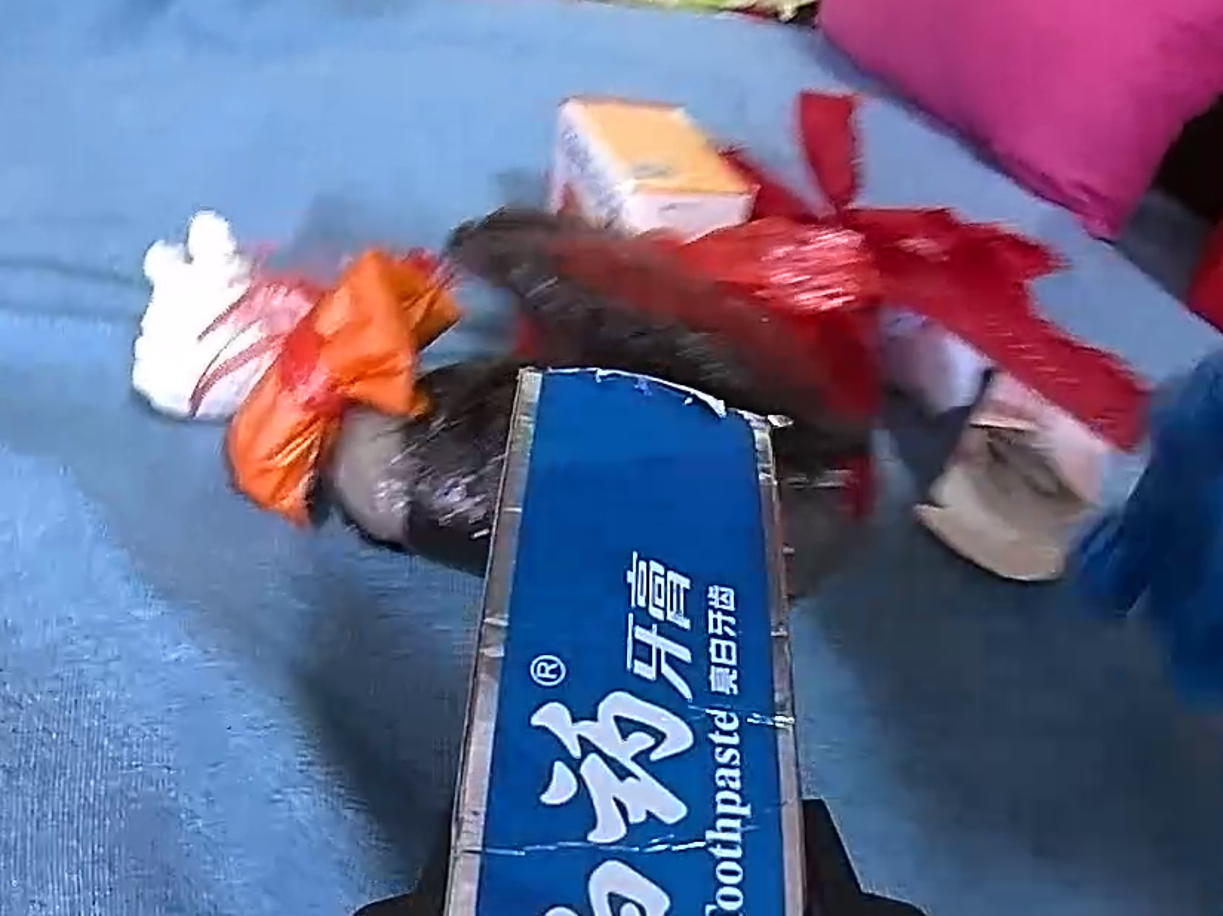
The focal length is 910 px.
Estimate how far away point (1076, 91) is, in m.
0.462
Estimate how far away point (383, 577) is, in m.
0.211
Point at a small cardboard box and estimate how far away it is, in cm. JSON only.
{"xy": [624, 884], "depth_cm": 9.5}
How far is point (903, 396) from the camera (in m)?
0.287
